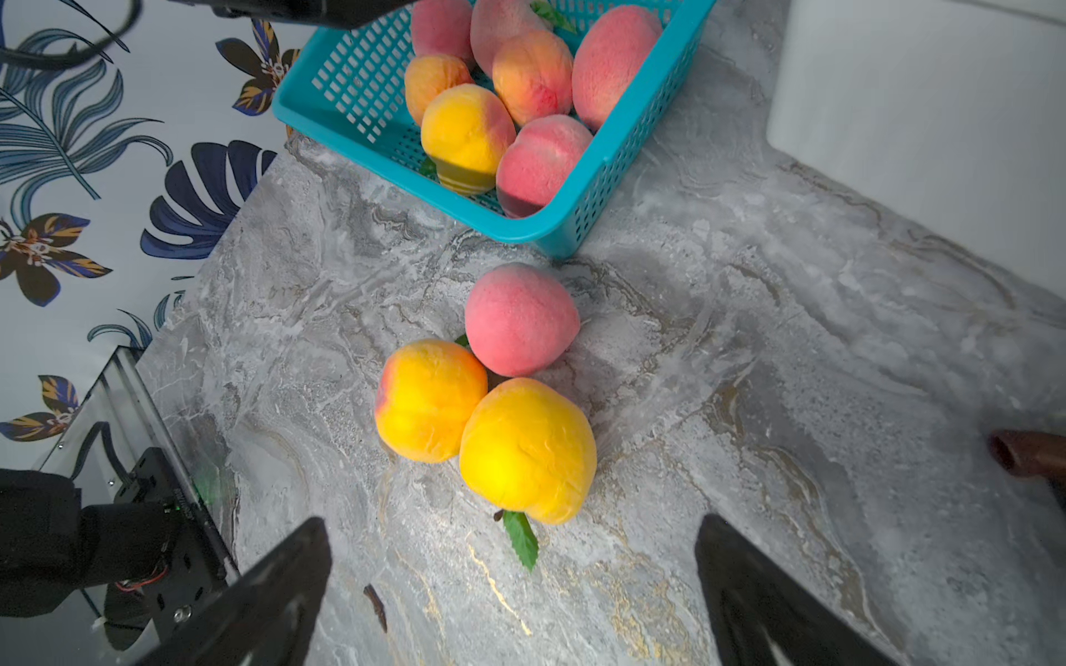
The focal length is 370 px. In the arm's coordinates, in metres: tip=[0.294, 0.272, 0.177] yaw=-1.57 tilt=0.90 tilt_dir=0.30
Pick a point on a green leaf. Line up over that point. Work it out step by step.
Green leaf: pixel (521, 539)
Where the gripper would land: (608, 509)
Gap right in the picture ≈ -0.043 m
Gap up in the picture ≈ -0.014 m
Picture right, in the arm's axes = (cos(yaw), sin(yaw)) = (cos(-1.57), sin(-1.57)) = (0.001, -1.000)
Picture up, in the arm's axes = (-sin(yaw), cos(yaw)) = (1.000, 0.001)
Move = gap right · picture right + gap up · picture up = -0.043 · (0.001, -1.000) + (-0.014) · (1.000, 0.001) = (-0.014, 0.043) m
Target = tip + move = (0.294, 0.272) + (-0.014, 0.043) = (0.280, 0.315) m
Distance to move = √((-0.014)² + 0.043²) = 0.045 m
Lined up before moving (within 0.02 m)? 0.045 ≥ 0.02, so no
